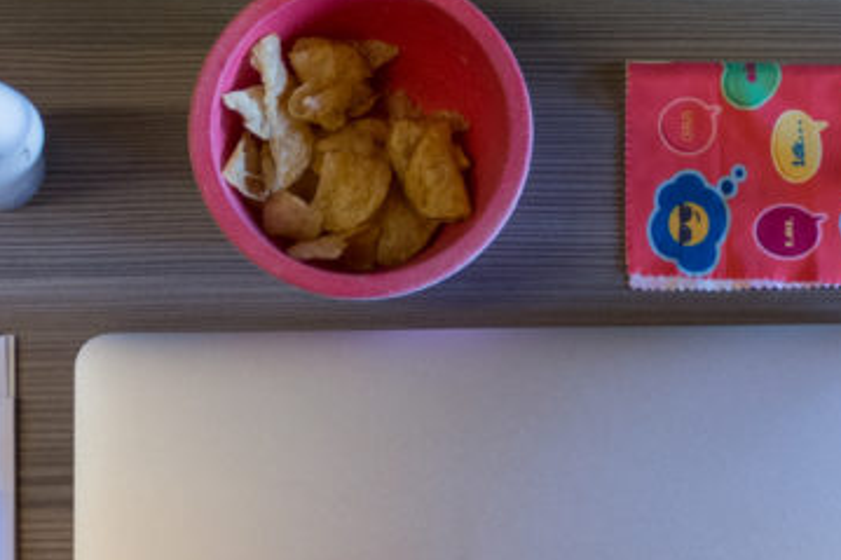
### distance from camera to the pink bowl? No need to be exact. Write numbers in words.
Fifty-seven centimetres

